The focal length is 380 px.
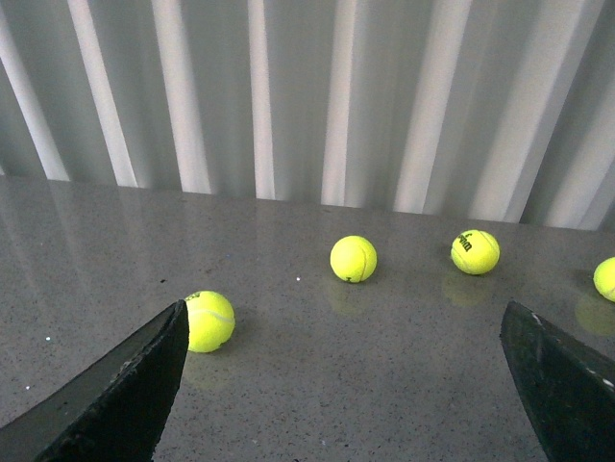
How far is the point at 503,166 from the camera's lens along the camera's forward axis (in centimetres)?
68.6

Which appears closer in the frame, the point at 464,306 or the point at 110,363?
the point at 110,363

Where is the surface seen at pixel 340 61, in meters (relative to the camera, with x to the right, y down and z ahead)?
(0.055, -0.284, 0.620)

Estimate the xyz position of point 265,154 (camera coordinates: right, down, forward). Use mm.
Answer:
(-77, -154, 718)

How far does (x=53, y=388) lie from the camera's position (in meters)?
0.381

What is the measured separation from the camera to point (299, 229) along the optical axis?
68.3 centimetres

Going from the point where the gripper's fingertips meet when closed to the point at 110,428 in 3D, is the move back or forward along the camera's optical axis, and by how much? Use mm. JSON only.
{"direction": "back", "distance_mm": 35}

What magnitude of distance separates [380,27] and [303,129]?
0.670 ft

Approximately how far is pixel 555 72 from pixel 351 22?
1.071ft

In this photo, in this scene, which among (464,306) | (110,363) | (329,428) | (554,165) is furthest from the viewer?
(554,165)

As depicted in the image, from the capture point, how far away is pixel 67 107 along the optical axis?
74.3 cm

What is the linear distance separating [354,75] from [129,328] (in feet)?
1.641

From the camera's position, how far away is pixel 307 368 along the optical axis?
42.1 centimetres

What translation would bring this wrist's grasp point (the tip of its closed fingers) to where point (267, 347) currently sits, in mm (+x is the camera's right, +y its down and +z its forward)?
(-54, 106, 340)

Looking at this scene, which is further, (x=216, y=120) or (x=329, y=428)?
(x=216, y=120)

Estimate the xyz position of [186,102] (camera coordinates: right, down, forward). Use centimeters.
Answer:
(-21.5, -24.0, 68.5)

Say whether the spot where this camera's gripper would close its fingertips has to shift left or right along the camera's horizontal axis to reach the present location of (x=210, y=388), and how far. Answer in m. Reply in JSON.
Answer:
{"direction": "left", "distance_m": 0.107}

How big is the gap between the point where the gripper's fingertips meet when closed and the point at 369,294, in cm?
44.8

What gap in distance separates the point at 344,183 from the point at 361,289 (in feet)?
0.837

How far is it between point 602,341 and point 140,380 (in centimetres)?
59.1

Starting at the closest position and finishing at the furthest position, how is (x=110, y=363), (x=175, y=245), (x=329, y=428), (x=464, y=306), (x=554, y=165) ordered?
(x=110, y=363) → (x=329, y=428) → (x=464, y=306) → (x=175, y=245) → (x=554, y=165)

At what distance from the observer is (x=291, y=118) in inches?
26.81

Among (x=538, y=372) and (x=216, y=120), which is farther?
(x=216, y=120)

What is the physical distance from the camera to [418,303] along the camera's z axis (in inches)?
20.71

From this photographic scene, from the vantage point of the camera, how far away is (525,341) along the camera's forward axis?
3.52 inches

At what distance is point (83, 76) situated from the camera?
27.45 inches

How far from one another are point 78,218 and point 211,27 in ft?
1.314
